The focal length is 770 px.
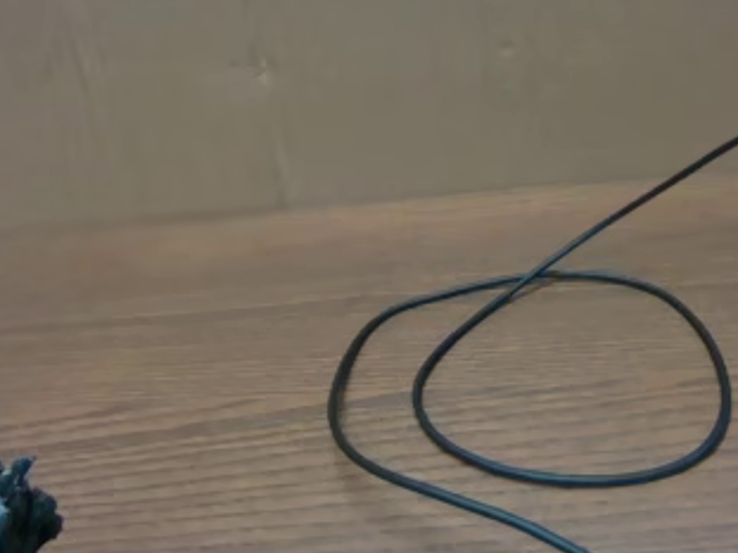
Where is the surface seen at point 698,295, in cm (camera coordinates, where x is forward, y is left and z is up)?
(44.9, -19.6, -1.1)

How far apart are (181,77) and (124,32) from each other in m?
0.06

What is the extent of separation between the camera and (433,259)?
53.8cm

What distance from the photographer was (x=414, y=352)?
44.4 centimetres

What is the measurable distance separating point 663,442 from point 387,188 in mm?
340

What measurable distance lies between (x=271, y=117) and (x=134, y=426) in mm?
288

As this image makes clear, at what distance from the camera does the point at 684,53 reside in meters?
0.55

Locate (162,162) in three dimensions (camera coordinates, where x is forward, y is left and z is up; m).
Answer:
(0.651, 0.172, 0.096)

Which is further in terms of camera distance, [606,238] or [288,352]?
[606,238]

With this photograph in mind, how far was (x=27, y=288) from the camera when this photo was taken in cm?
59.5

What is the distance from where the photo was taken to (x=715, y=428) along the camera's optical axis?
0.35 metres

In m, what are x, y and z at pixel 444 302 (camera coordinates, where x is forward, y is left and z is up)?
(0.485, -0.048, -0.016)

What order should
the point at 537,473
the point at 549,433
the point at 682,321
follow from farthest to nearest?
the point at 682,321
the point at 549,433
the point at 537,473

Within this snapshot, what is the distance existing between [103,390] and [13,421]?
0.05 m

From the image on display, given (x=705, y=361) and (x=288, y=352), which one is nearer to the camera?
(x=705, y=361)

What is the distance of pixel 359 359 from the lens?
448 mm

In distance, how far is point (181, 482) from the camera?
1.249 feet

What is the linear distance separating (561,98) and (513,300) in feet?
0.63

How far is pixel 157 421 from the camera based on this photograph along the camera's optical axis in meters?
0.43

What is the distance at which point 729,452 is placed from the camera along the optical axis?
1.110 ft

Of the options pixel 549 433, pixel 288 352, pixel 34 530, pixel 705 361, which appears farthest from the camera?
pixel 288 352

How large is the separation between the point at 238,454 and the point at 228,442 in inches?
0.44

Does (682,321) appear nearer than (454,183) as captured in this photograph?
Yes
